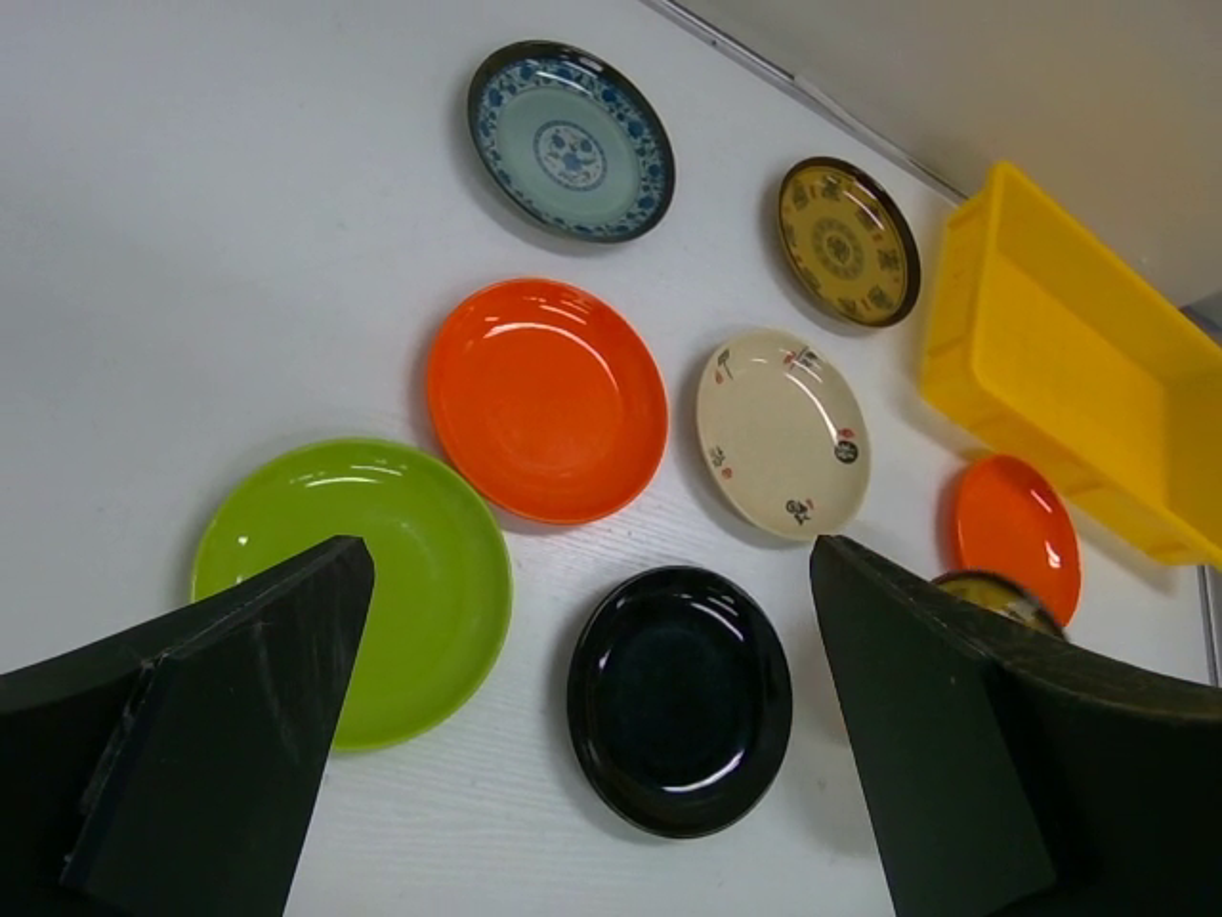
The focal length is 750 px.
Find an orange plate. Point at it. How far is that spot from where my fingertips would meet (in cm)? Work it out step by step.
Where the fingertips would meet: pixel (586, 550), depth ~ 14.9 cm
Orange plate: pixel (545, 383), depth ~ 44.9 cm
Ahead = object depth - fingertip depth = 44.9 - 14.9 = 30.0 cm
Right of the fingertips ~ -3.7 cm
Down from the fingertips ~ -6.8 cm
Total distance = sqrt(ahead**2 + right**2 + down**2) = sqrt(30.0**2 + (-3.7)**2 + (-6.8)**2) = 31.0 cm
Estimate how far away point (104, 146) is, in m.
0.371
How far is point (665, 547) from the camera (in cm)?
46.4
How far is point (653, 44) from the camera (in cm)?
57.2
